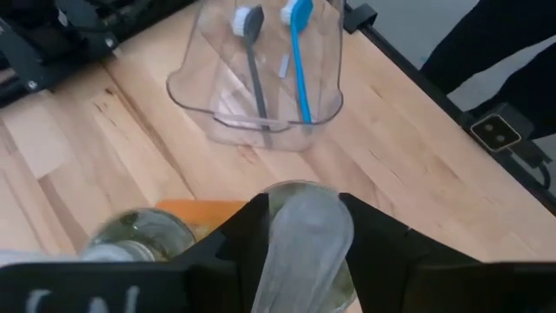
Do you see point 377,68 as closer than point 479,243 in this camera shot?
No

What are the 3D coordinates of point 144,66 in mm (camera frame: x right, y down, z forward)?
(-190, -130, 391)

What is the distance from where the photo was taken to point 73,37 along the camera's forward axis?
1.165 feet

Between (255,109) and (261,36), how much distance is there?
0.119 metres

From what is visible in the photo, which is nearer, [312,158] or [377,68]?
[312,158]

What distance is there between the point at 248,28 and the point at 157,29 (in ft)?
0.452

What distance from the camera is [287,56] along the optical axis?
1.319ft

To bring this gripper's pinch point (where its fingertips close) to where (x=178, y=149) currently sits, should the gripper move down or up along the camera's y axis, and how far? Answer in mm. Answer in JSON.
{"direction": "up", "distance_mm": 31}

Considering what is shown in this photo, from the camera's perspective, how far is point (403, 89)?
0.395 metres

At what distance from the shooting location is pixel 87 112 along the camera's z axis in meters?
0.366

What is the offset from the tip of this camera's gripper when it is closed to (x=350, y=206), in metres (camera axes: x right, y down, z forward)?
(0.013, -0.003, -0.016)

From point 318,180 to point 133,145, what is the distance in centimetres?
23.8

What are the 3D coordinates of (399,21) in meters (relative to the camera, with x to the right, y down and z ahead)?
(0.608, -0.705, 1.428)

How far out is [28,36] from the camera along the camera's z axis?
327mm

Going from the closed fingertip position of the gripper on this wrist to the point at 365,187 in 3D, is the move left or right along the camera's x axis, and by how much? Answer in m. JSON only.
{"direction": "right", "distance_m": 0.095}

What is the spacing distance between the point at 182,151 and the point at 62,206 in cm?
15.0

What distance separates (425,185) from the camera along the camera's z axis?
1.154 feet

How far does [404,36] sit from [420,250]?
1592 millimetres

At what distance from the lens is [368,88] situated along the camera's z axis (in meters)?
0.393

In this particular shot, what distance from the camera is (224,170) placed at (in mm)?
349

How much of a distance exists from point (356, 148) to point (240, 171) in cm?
15.2

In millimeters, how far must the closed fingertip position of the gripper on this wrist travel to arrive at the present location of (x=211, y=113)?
173

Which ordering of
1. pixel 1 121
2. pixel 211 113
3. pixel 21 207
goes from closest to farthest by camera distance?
pixel 211 113 < pixel 21 207 < pixel 1 121

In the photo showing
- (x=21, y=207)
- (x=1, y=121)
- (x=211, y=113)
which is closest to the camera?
(x=211, y=113)

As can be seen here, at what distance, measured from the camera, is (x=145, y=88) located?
1.249ft

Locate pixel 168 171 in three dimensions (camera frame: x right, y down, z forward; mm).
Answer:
(-137, 15, 346)
